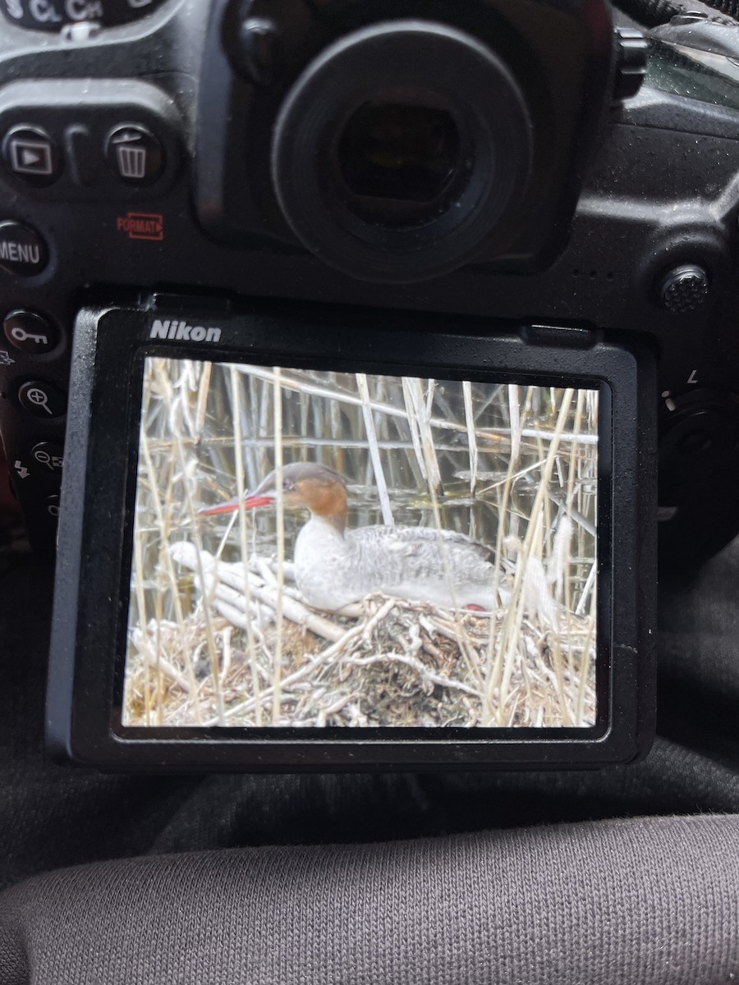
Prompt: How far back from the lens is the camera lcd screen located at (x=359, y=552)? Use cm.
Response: 19.4 cm

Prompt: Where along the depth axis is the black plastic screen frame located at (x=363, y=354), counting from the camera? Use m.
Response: 0.191 m

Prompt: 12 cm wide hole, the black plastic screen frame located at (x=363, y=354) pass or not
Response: Yes

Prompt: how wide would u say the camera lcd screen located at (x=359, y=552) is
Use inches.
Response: 2.6 in

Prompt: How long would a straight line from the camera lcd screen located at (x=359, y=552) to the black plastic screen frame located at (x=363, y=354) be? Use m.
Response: 0.028 m

